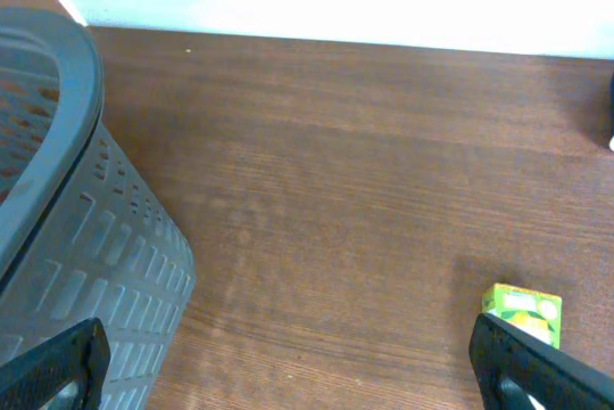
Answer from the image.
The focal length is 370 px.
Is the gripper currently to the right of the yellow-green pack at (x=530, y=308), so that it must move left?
nope
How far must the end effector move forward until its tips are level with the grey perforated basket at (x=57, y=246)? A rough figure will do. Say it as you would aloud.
seventy-six millimetres
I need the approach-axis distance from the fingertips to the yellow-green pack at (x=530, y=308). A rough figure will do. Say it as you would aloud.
one hundred seventy-seven millimetres
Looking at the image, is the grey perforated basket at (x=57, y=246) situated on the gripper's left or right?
left
